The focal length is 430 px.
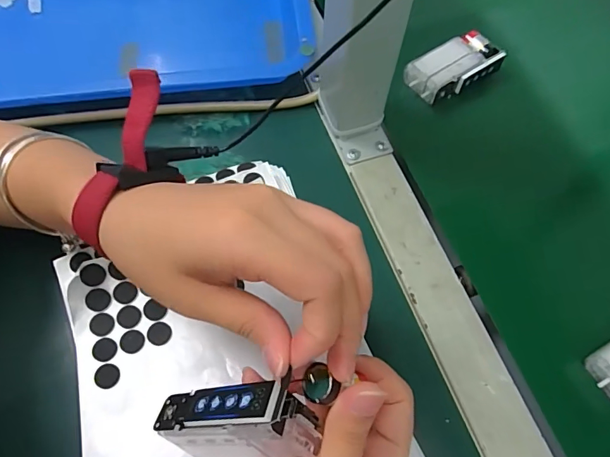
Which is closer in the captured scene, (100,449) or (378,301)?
(100,449)

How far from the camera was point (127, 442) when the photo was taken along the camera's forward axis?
23.3 centimetres

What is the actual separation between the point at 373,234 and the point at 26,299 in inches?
10.03

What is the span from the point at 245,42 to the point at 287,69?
102mm

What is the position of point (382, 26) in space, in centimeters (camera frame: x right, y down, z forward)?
(4.7, -12.1, 27.5)

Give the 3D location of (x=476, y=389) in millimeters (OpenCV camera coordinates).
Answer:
(109, 103, 268)

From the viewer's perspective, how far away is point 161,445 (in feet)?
0.763

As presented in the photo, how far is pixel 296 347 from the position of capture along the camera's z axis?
16.1cm

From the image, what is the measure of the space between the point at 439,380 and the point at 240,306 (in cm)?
16.8

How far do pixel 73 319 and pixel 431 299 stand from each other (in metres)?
0.235

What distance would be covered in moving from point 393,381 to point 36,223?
21.7cm

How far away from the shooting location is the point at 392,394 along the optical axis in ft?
0.648

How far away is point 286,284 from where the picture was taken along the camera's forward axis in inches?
5.97

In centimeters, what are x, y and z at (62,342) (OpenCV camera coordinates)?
(-16.9, 8.1, 29.3)

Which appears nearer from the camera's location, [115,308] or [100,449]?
[100,449]

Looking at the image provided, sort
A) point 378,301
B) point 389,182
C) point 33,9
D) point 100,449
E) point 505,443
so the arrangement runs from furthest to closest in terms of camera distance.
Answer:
1. point 33,9
2. point 389,182
3. point 378,301
4. point 505,443
5. point 100,449

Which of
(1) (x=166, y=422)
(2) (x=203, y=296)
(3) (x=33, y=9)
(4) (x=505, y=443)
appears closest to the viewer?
(2) (x=203, y=296)

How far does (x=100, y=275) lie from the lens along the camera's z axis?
0.275m

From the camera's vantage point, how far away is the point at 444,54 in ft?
1.247

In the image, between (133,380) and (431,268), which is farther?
(431,268)

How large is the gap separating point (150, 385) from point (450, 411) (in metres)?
0.186

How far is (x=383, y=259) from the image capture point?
12.30 inches

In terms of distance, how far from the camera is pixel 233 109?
14.64 inches
